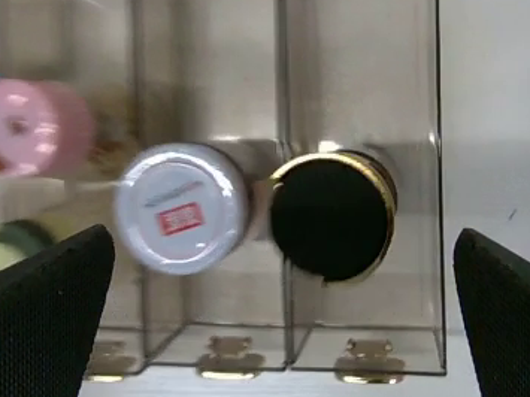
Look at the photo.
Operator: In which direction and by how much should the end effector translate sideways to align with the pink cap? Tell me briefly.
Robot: Around 11.8cm left.
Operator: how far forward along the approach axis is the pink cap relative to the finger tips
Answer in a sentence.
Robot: The pink cap is 10.0cm ahead.
